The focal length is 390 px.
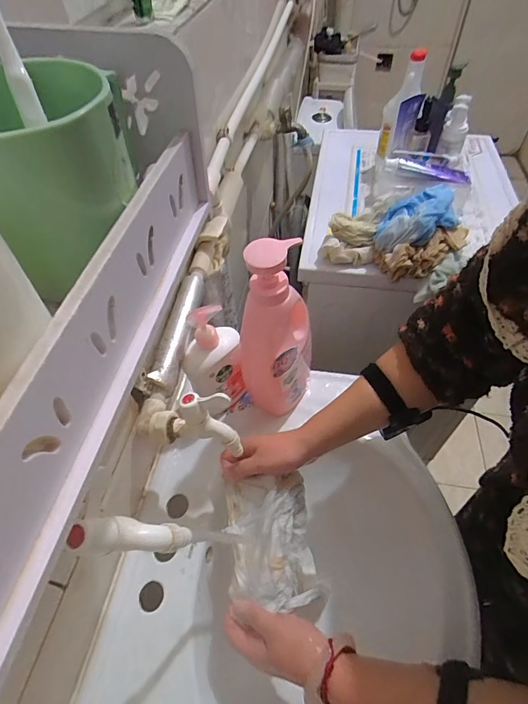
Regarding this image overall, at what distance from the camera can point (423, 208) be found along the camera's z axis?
2.151ft

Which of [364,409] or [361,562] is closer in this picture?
[364,409]

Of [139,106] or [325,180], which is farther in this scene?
[325,180]

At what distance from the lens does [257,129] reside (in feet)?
3.025

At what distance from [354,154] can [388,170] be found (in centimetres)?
28.5

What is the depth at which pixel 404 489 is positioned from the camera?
608 mm

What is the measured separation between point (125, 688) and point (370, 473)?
0.415m

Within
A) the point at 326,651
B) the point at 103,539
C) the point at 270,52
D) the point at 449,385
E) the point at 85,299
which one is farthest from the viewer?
the point at 270,52

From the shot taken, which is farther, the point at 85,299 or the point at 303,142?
the point at 303,142

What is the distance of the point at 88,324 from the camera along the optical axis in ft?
0.543

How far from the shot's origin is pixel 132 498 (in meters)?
0.534

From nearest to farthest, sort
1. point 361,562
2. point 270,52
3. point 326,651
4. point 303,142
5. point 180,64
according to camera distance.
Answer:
point 180,64
point 326,651
point 361,562
point 303,142
point 270,52

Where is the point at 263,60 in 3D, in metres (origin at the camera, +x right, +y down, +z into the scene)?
(-0.001, -0.748, 1.003)

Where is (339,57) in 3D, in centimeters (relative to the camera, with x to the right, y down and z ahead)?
(39.3, -152.9, 203.2)

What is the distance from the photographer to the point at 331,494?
62.5cm

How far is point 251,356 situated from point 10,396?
43.7 centimetres

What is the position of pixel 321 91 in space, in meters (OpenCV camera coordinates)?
(0.304, -1.363, 2.051)

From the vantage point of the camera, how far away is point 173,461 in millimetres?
589

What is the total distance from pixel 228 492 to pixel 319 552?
0.676 ft

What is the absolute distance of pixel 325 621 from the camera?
0.545 meters

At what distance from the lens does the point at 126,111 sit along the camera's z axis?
0.808ft

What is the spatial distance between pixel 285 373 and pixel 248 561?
23.2 centimetres

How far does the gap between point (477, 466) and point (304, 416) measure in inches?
43.72
